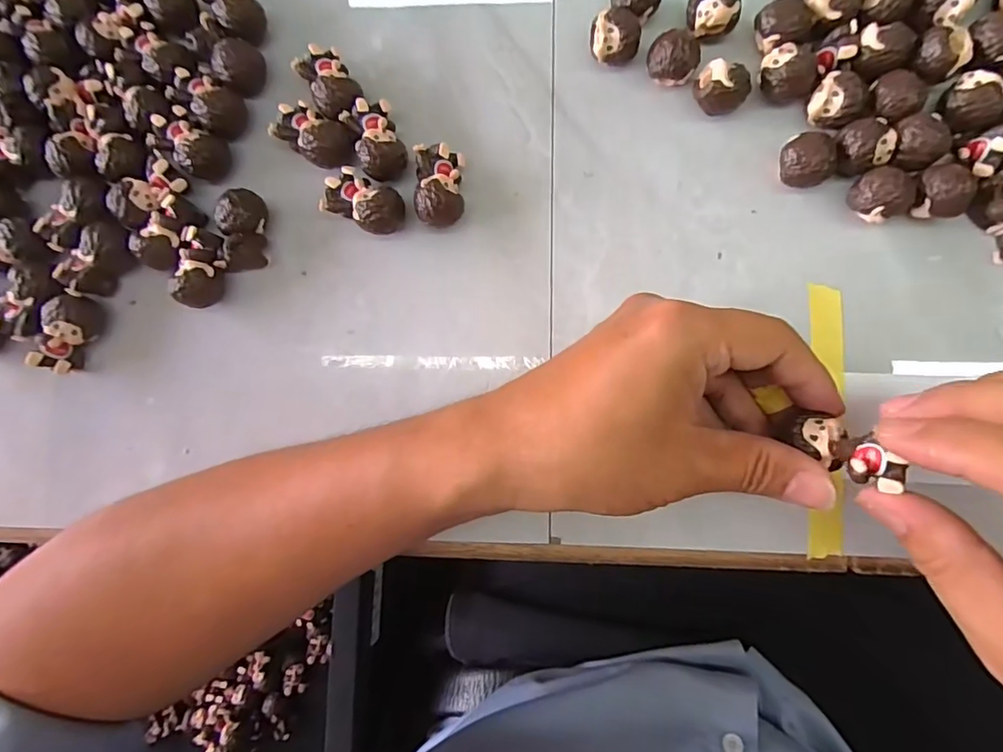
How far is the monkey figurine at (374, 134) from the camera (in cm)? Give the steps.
Opposite edges: (357, 97), (394, 181)
Actual size ≈ 4.7 cm
Size in the image = sqrt((394 - 357)^2 + (181 - 97)^2) = 92 px
Focal length ≈ 540 px
Distance from the camera = focal length * actual size / size in the image = 540 * 4.7 / 92 = 27.6 cm
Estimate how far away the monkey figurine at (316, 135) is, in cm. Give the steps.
Opposite edges: (276, 116), (352, 158)
Actual size ≈ 4.5 cm
Size in the image = sqrt((352 - 276)^2 + (158 - 116)^2) = 87 px
Distance from the camera = focal length * actual size / size in the image = 540 * 4.5 / 87 = 27.9 cm
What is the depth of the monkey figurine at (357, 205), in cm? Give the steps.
Opposite edges: (324, 181), (405, 220)
Actual size ≈ 4.6 cm
Size in the image = sqrt((405 - 324)^2 + (220 - 181)^2) = 90 px
Distance from the camera = focal length * actual size / size in the image = 540 * 4.6 / 90 = 27.6 cm
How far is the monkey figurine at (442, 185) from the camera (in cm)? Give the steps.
Opposite edges: (439, 142), (438, 228)
Actual size ≈ 4.3 cm
Size in the image = sqrt((439 - 438)^2 + (228 - 142)^2) = 86 px
Distance from the camera = focal length * actual size / size in the image = 540 * 4.3 / 86 = 27.0 cm
